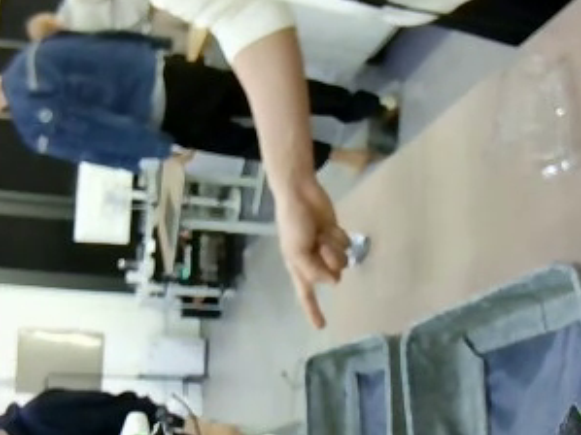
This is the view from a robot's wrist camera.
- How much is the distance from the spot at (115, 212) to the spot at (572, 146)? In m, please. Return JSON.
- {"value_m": 4.07}
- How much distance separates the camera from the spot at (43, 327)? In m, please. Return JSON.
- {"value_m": 5.57}
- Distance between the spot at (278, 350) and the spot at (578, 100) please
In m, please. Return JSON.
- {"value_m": 3.64}
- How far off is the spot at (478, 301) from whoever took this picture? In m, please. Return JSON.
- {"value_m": 0.64}
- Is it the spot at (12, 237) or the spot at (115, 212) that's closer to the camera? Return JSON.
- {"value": "spot at (115, 212)"}
